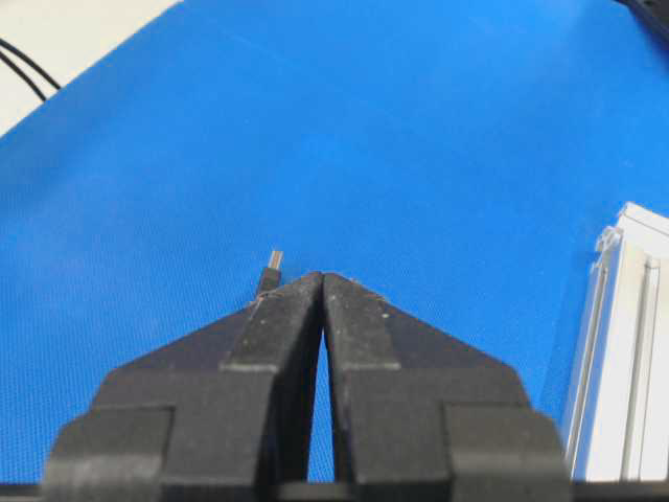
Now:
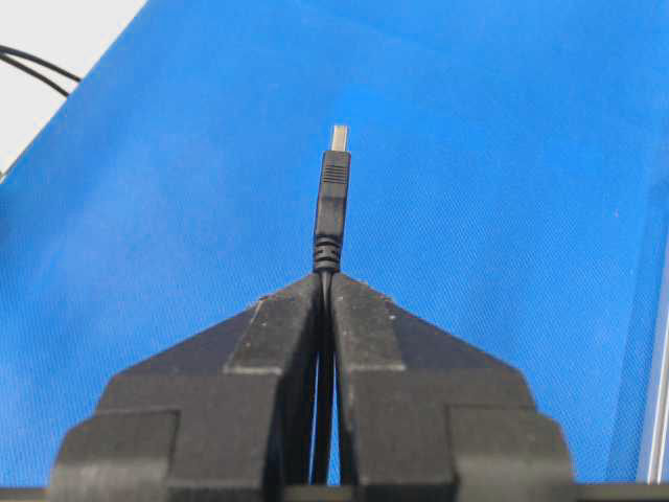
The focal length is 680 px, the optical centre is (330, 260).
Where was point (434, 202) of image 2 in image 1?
[377, 243]
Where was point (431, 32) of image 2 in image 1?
[391, 105]
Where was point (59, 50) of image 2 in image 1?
[44, 63]
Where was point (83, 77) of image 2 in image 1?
[63, 89]
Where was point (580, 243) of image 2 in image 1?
[506, 298]
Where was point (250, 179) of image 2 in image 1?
[209, 197]
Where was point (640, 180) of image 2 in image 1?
[563, 254]
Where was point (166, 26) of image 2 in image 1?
[151, 59]
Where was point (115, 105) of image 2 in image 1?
[91, 115]
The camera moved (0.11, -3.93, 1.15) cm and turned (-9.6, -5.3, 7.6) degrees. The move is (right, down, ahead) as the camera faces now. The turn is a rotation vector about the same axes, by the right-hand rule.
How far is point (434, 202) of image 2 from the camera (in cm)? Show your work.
Same point in image 1: (377, 243)
Lens distortion: small
Without the rotation = (377, 243) rotated by (9.6, 5.3, -7.6) degrees = (432, 116)
Shift in y = 116 - 202 = -86 px
Pixels from centre = 116 - 260 = -144 px
Depth = (focal length * move down - pixels from centre * move ahead) / shift = (680 * (-3.93) - (-144) * 1.15) / (-86) = (-2672.4 - (-165.6)) / (-86) = -2506.8 / (-86) = 29.1 cm
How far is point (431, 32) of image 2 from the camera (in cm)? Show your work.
Same point in image 1: (391, 105)
Lens distortion: small
Without the rotation = (391, 105) rotated by (9.6, 5.3, -7.6) degrees = (430, -35)
Shift in y = -35 - 32 = -67 px
Pixels from centre = -35 - 260 = -295 px
Depth = (focal length * move down - pixels from centre * move ahead) / shift = (680 * (-3.93) - (-295) * 1.15) / (-67) = (-2672.4 - (-339.25)) / (-67) = -2333.15 / (-67) = 34.8 cm
